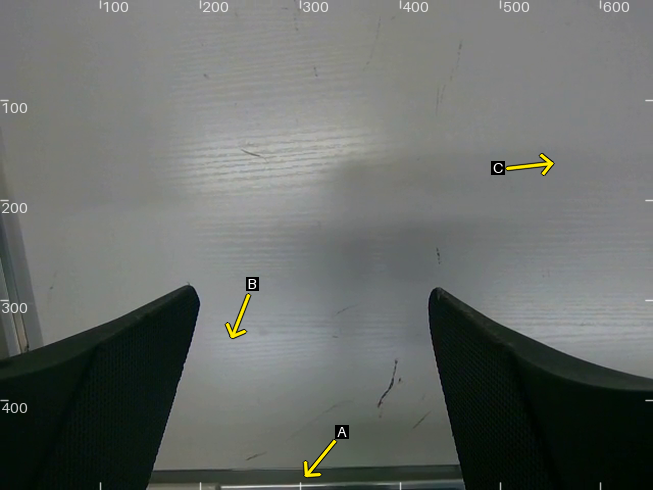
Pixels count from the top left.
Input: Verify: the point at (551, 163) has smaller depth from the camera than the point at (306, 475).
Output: Yes
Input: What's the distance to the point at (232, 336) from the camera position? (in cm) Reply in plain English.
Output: It's about 29.7 cm away.
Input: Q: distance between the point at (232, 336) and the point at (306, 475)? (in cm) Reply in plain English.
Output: Best guess: 12.7 cm.
